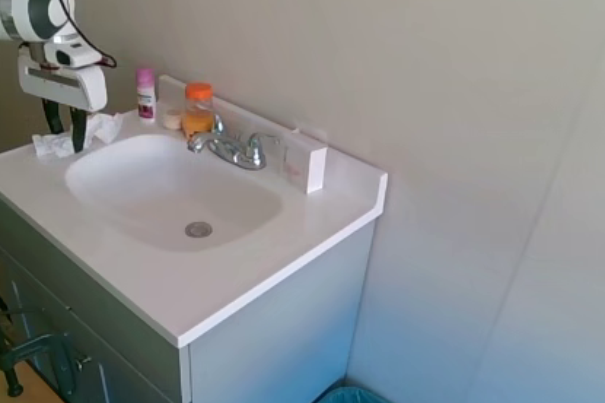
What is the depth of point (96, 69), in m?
1.001
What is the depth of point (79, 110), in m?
1.045
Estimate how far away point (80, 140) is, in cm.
109.0
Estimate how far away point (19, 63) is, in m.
1.066
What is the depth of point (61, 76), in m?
1.018
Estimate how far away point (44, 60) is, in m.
0.988
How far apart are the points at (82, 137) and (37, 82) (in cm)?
12.8
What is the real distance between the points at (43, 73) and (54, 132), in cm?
11.5
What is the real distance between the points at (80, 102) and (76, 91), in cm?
2.1
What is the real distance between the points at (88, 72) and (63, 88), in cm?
7.1
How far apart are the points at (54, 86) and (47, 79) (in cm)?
2.1
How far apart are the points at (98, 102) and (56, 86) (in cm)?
9.3
